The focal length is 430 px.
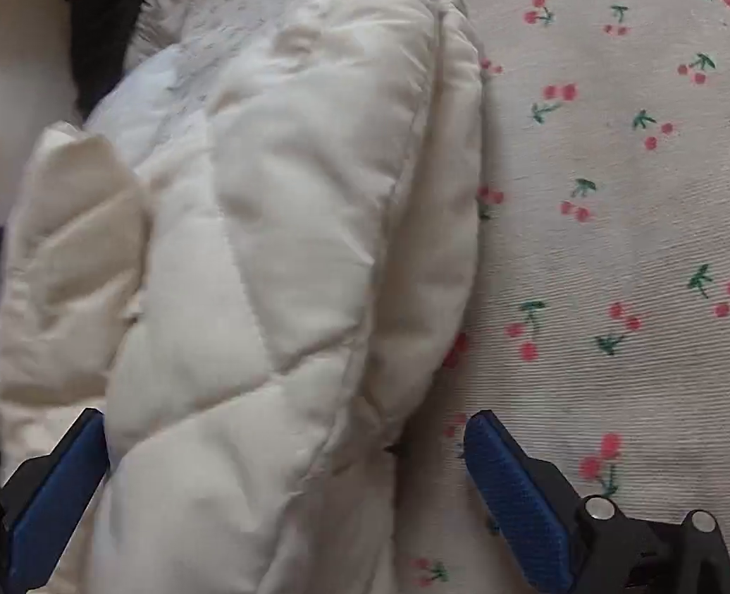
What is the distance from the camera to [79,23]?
600 mm

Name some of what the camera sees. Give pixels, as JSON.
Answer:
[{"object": "sheet", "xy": [638, 185]}]

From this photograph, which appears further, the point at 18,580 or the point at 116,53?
the point at 116,53

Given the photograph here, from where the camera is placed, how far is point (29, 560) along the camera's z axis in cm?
5.3

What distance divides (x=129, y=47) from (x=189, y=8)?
171 mm

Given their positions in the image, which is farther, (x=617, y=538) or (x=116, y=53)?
(x=116, y=53)

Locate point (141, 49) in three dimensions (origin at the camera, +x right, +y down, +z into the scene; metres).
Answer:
(-0.386, -0.457, 0.632)

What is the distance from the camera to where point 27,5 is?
63.8cm

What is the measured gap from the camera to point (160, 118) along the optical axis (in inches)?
19.04

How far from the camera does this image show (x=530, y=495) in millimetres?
79

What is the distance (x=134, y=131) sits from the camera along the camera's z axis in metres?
0.478

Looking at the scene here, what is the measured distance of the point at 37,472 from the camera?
6.9 cm

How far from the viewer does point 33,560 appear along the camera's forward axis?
0.177 feet

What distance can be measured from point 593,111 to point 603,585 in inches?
4.17

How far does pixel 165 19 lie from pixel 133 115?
269 millimetres

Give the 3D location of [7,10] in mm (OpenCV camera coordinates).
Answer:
(-797, -697, 605)
